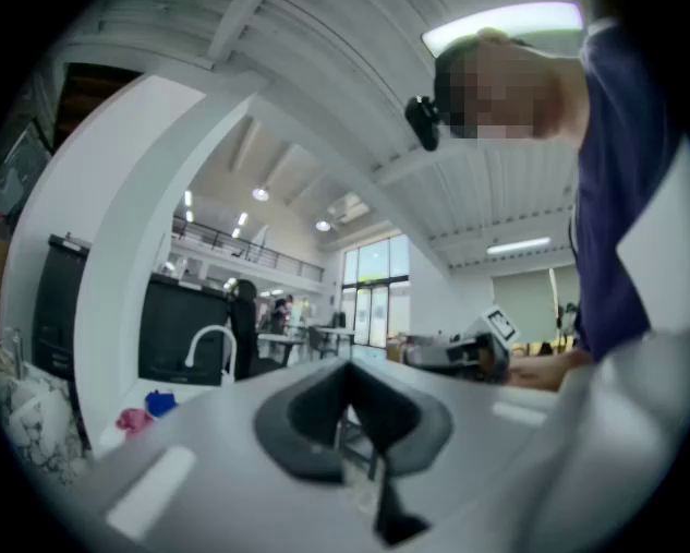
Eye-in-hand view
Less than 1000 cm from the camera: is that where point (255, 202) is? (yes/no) Yes.
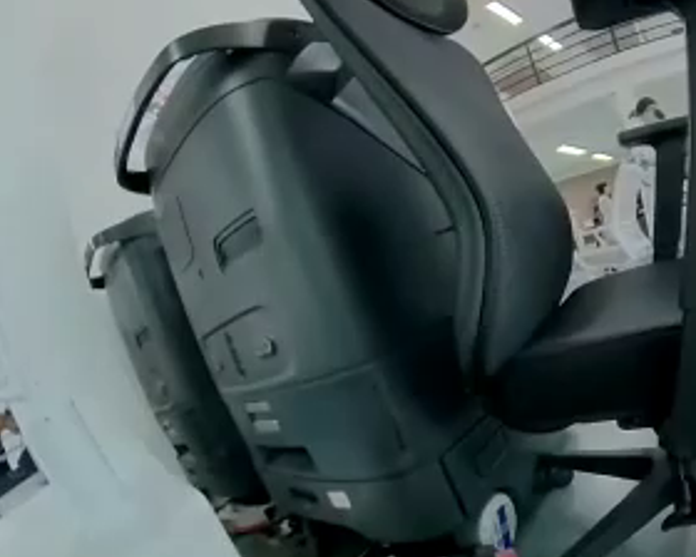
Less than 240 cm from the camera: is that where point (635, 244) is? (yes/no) Yes.
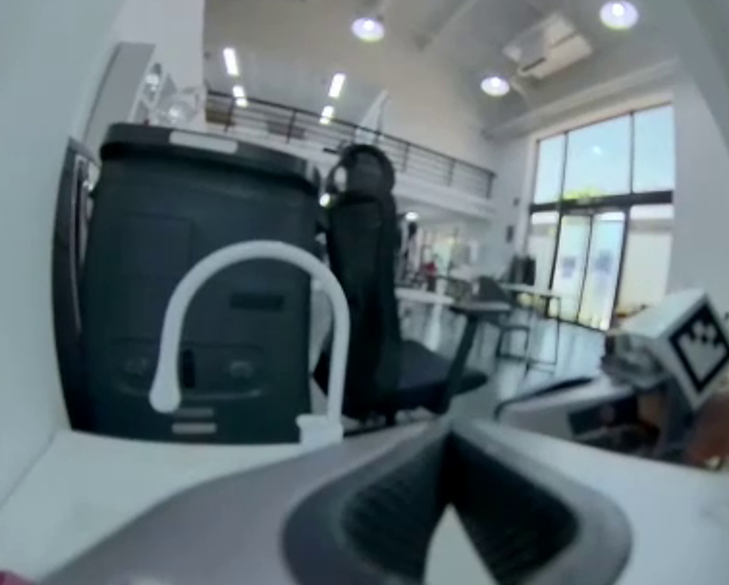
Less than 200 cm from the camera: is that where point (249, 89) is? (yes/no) No.
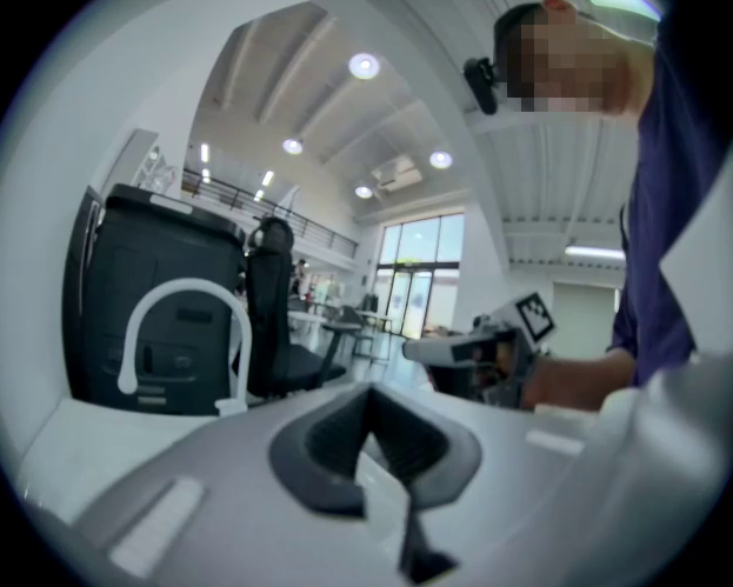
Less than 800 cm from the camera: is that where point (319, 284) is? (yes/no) Yes.
